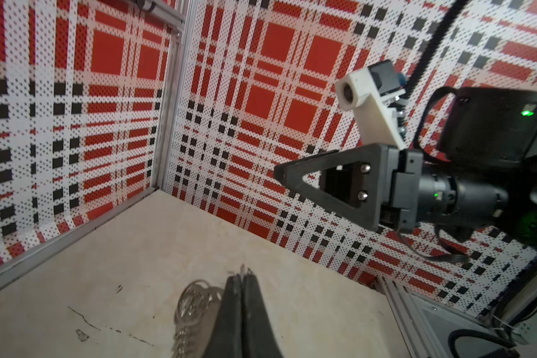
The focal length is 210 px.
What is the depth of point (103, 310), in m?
0.339
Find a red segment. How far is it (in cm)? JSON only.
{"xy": [301, 114], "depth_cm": 56.2}
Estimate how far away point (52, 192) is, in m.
0.424
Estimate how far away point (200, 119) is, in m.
0.640
